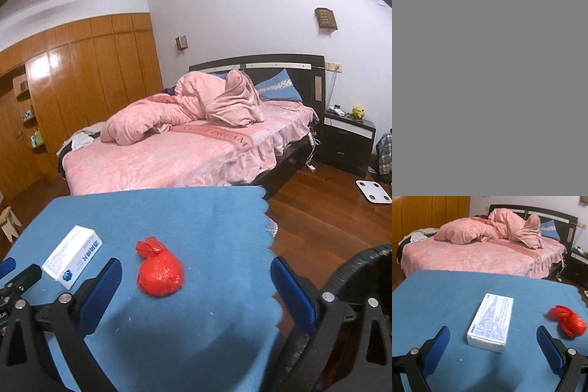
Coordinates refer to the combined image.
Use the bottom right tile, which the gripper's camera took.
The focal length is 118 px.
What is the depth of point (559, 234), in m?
1.553
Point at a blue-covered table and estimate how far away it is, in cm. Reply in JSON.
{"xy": [446, 295], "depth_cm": 26.8}
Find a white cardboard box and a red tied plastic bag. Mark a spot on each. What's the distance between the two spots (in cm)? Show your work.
White cardboard box: at (491, 322), depth: about 17.7 cm
Red tied plastic bag: at (568, 322), depth: about 18.9 cm
Gap across the image: about 14.6 cm
Depth gap = 18.9 - 17.7 = 1.2 cm
Total distance = sqrt(gap across the image^2 + depth gap^2) = sqrt(14.6^2 + 1.2^2) = 14.6 cm
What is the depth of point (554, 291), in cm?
32.1
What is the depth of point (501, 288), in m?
0.305
